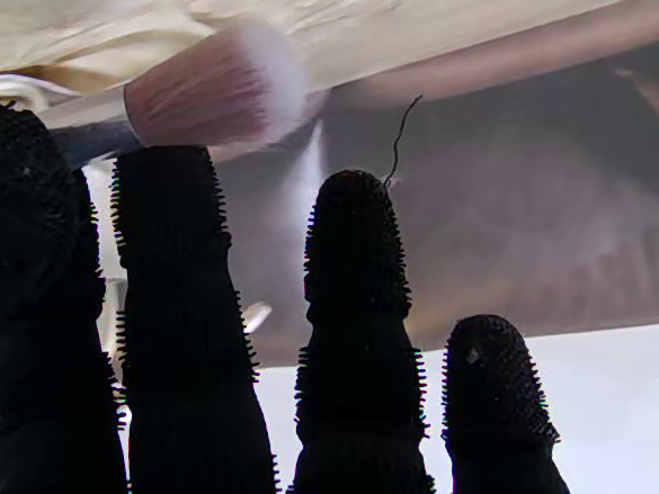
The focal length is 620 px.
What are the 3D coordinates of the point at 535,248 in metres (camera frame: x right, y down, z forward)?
(0.143, 0.000, 0.468)

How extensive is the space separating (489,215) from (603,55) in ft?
0.434

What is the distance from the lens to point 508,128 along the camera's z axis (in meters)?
0.472

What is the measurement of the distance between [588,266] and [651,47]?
15.2 centimetres

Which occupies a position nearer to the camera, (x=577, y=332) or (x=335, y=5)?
(x=335, y=5)

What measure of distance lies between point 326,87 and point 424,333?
0.207m

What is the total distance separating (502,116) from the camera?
473mm

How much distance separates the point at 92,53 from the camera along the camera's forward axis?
21.9cm

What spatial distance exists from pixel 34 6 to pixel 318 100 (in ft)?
1.214

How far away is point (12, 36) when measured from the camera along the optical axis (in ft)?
0.580

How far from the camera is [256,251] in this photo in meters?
0.532

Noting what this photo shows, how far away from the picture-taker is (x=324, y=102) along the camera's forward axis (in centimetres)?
51.6

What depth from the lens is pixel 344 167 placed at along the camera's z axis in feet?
1.672

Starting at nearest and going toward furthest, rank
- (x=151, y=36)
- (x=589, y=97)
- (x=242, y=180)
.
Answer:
1. (x=151, y=36)
2. (x=589, y=97)
3. (x=242, y=180)

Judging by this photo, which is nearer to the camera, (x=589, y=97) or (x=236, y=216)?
(x=589, y=97)

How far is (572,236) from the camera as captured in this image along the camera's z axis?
0.461 meters

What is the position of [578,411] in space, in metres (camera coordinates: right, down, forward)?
(0.168, 0.112, 0.462)
